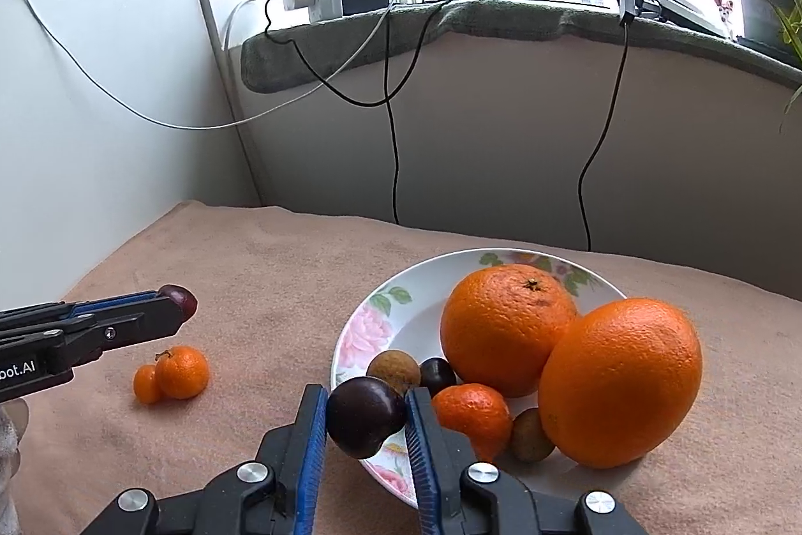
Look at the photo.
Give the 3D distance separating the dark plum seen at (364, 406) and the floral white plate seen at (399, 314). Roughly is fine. Approx. 13 cm
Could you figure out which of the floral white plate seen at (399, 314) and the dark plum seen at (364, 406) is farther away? The floral white plate
